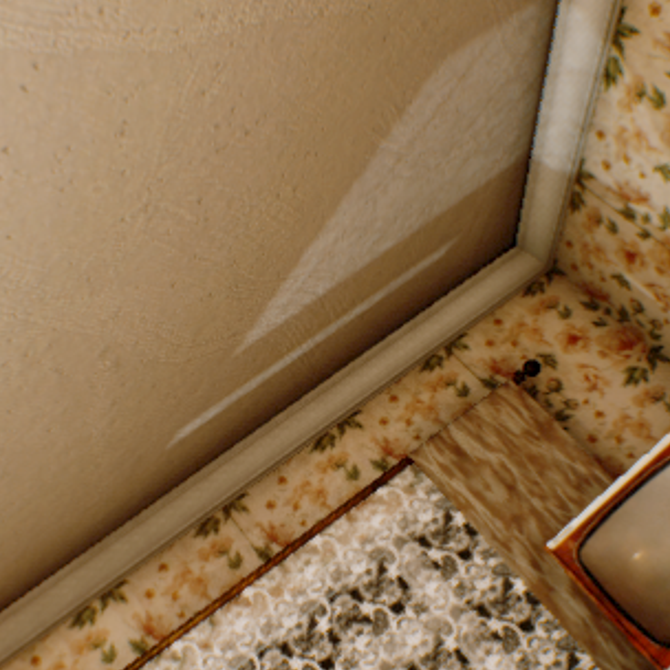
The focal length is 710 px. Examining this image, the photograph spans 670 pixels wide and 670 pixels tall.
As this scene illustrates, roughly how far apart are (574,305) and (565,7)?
1756mm

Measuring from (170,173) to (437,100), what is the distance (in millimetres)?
1256

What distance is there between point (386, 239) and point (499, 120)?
29.5 inches

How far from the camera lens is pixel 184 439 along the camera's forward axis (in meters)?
3.61

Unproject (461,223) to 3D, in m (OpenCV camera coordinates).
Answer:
(0.68, -0.58, 3.93)

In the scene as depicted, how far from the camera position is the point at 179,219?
2.61m

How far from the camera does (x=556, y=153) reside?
149 inches

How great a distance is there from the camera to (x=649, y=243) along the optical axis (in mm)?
3675

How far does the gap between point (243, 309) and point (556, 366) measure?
196 centimetres

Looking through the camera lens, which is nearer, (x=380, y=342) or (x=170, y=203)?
(x=170, y=203)

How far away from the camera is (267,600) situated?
358cm

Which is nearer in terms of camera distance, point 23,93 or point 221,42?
point 23,93

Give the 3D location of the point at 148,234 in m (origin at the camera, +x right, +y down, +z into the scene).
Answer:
(-0.67, -0.35, 2.57)

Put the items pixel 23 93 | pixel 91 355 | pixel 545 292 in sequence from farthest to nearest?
pixel 545 292
pixel 91 355
pixel 23 93

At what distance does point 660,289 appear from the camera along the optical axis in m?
3.79

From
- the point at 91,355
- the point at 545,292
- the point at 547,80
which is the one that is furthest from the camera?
the point at 545,292

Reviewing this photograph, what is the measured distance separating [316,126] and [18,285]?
123 centimetres

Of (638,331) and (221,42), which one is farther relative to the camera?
(638,331)

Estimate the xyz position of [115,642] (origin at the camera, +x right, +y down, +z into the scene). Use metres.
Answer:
(-1.16, 1.64, 3.54)

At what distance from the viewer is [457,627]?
3468mm

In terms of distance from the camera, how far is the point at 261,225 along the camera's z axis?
9.57ft

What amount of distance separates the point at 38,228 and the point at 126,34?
2.12 ft

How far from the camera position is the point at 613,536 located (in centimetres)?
244
